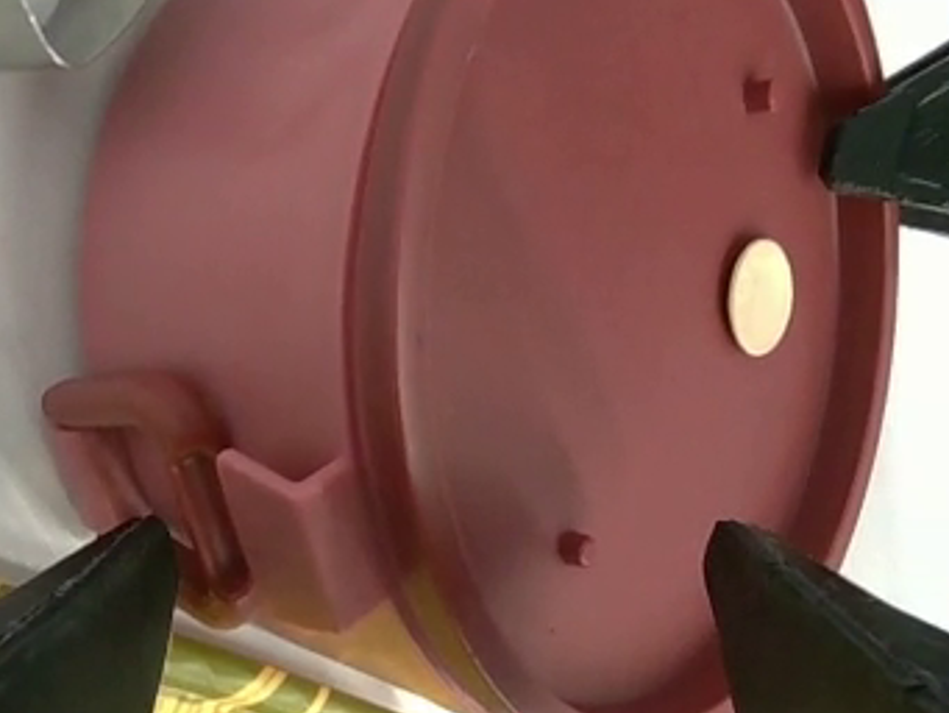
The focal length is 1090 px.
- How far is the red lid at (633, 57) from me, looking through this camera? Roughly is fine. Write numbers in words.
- one hundred sixty millimetres
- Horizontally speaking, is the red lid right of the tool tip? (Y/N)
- Y
